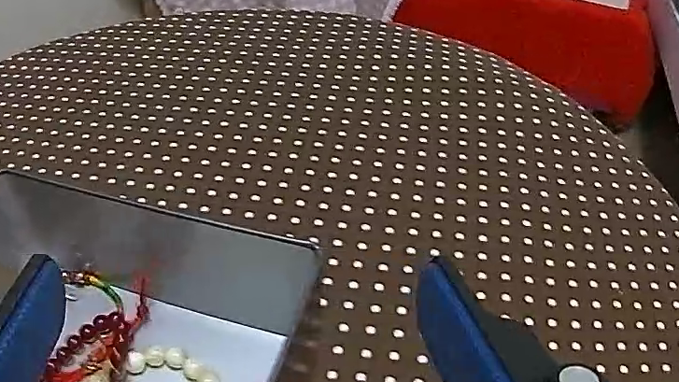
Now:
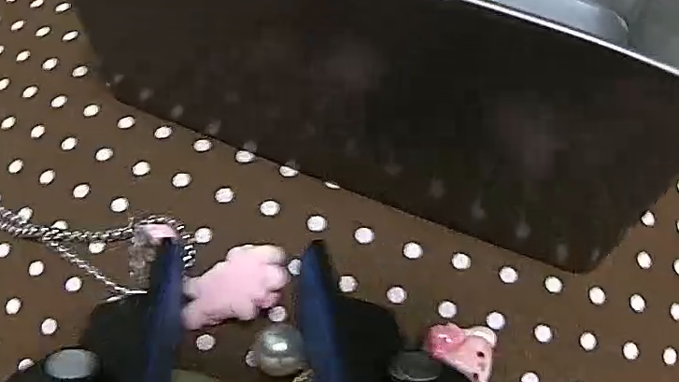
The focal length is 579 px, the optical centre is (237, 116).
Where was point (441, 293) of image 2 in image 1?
out of view
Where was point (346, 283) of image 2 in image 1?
out of view
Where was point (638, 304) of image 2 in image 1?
out of view
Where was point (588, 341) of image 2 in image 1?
out of view
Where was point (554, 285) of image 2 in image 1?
out of view
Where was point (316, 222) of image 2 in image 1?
out of view
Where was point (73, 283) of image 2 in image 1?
out of view
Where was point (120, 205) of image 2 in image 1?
out of view
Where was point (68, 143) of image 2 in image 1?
out of view
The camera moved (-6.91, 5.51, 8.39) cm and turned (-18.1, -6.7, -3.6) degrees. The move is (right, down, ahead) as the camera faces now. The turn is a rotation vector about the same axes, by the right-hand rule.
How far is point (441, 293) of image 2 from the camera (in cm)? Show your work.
Same point in image 1: out of view, so can't triangulate
Depth by eye ~ 11.9 cm
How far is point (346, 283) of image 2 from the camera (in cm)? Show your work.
Same point in image 1: out of view, so can't triangulate
Depth by eye ~ 12.4 cm
